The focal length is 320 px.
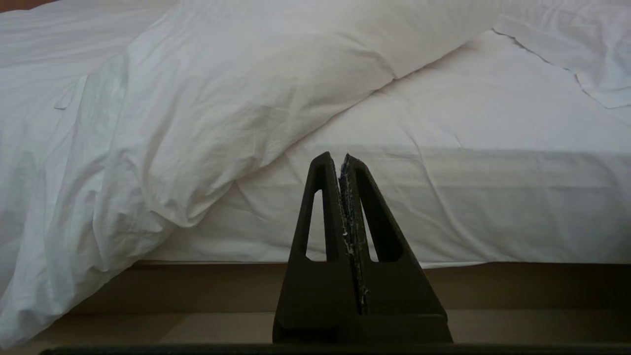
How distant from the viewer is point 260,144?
0.431 m

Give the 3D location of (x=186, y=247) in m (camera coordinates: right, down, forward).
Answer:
(-0.228, 0.122, 0.550)

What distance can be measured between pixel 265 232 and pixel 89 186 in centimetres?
25.9

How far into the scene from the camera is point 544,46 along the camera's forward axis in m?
0.693

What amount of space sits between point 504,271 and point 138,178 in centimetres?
73.3

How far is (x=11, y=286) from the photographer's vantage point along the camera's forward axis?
42.9 centimetres

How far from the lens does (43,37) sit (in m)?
0.777

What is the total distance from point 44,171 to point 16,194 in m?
0.075

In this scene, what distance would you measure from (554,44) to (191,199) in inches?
30.80

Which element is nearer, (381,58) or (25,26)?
(381,58)

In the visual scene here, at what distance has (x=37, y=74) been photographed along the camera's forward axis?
21.78 inches

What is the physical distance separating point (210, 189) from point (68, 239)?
0.652 ft

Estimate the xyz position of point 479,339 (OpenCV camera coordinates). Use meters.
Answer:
(0.389, 0.390, 0.752)

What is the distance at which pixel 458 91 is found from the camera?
0.560 meters

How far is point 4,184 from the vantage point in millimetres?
459

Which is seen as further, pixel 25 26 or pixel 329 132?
pixel 25 26

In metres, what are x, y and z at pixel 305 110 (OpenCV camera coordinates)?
(-0.016, -0.091, 0.434)

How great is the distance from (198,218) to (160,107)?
0.163m

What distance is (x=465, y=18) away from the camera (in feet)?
1.934

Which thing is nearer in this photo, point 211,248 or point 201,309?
point 211,248

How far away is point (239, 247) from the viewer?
1.831ft
